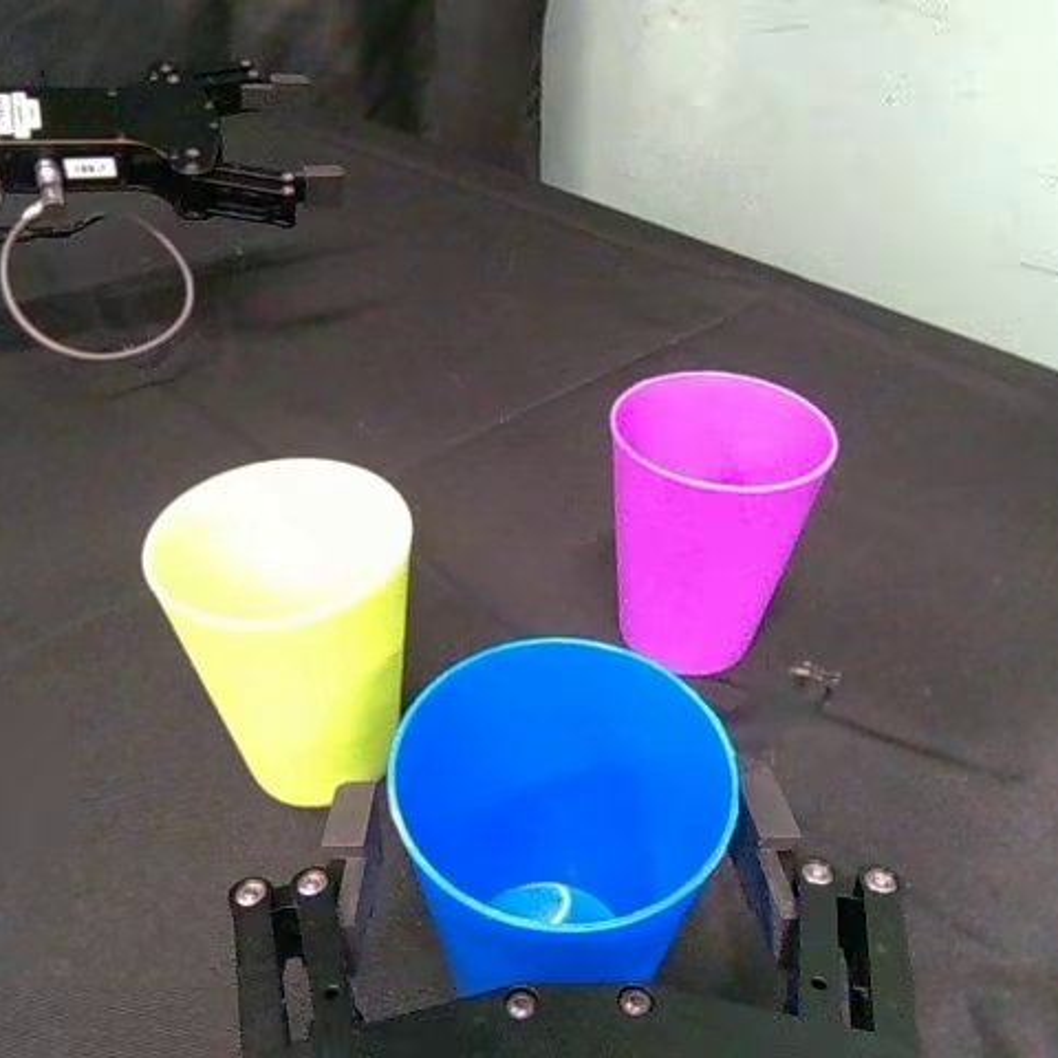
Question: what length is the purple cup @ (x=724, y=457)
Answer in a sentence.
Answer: I'd put the purple cup @ (x=724, y=457) at 9.3 cm.

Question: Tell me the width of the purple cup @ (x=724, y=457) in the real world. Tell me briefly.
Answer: Approximately 5.2 cm.

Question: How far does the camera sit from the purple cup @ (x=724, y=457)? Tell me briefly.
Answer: Approximately 28.5 cm.

